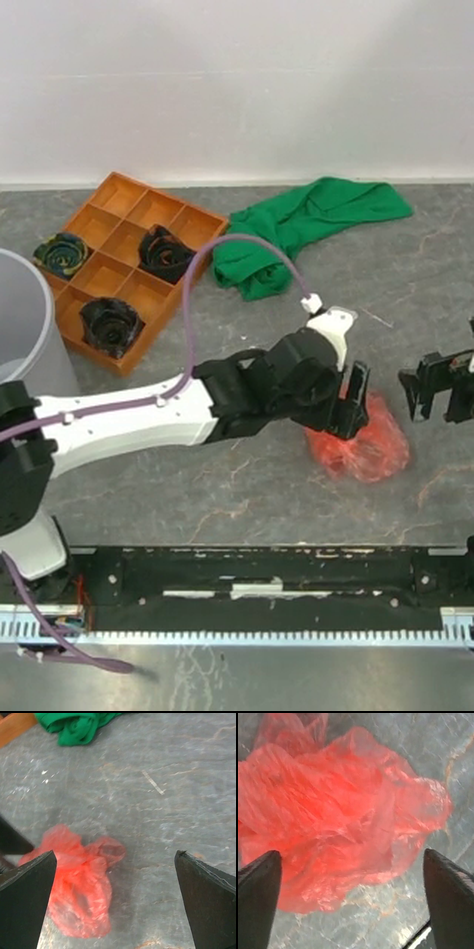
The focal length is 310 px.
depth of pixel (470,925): 91mm
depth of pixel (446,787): 309mm
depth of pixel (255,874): 112mm
